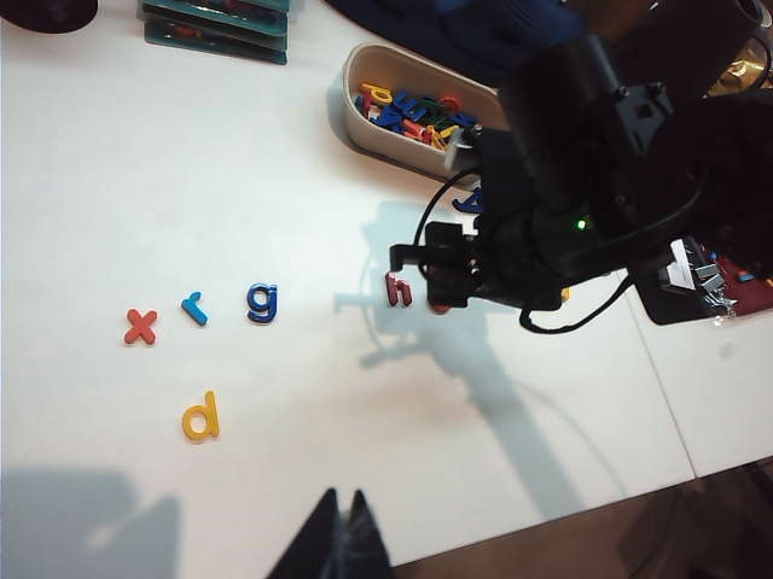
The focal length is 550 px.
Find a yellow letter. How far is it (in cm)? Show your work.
Location: (202, 416)
Edges: (182, 420), (217, 414)
Size in pixels = √((217 - 182)² + (420 - 414)²) = 36 px
Physical size ≈ 2.3 cm
Distance = focal length · physical size / size in pixels = 550 · 2.3 / 36 = 35.1 cm
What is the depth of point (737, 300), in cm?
66.5
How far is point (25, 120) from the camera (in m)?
0.423
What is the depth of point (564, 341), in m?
0.546
